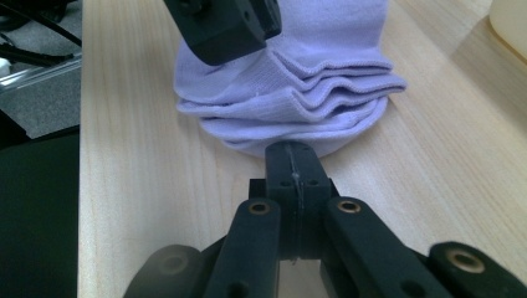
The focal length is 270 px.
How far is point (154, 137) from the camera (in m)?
0.132
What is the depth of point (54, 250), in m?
0.179
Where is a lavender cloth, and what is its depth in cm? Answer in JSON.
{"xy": [302, 91], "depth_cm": 10.2}
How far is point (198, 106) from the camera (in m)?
0.117
